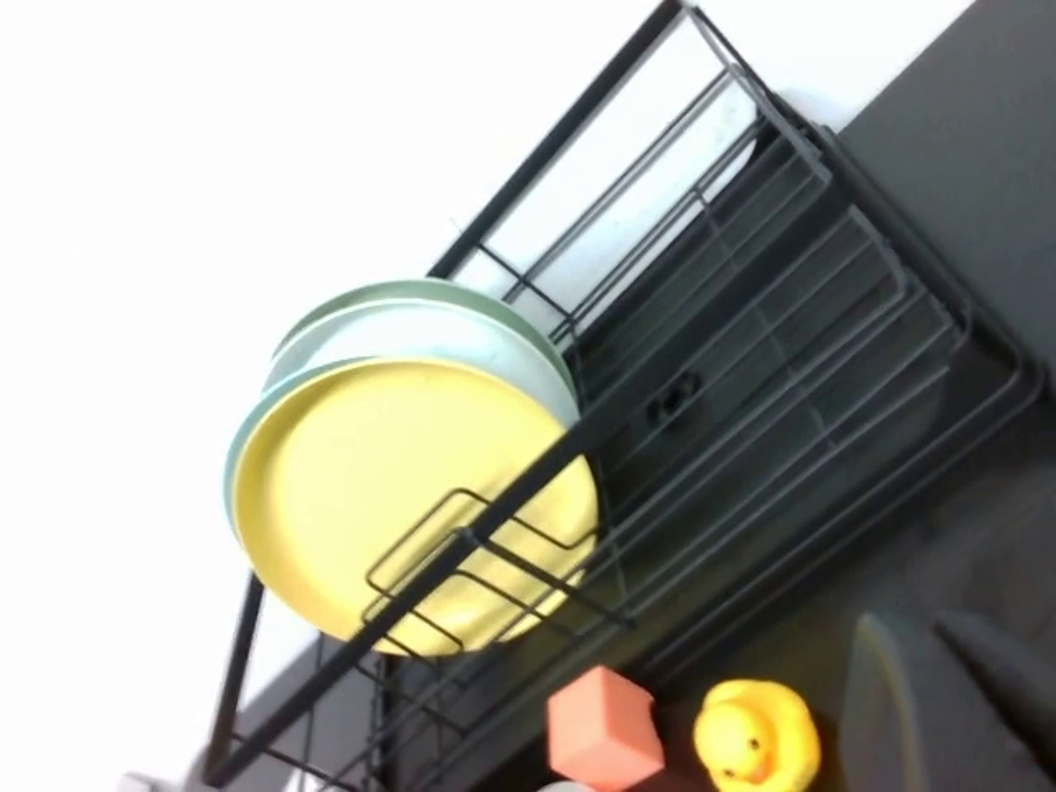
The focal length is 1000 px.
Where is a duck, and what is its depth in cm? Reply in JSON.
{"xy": [756, 743], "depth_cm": 39.0}
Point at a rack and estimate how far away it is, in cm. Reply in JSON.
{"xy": [782, 363], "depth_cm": 54.4}
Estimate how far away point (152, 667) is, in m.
0.88
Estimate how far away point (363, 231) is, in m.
0.69
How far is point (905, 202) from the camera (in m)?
0.56
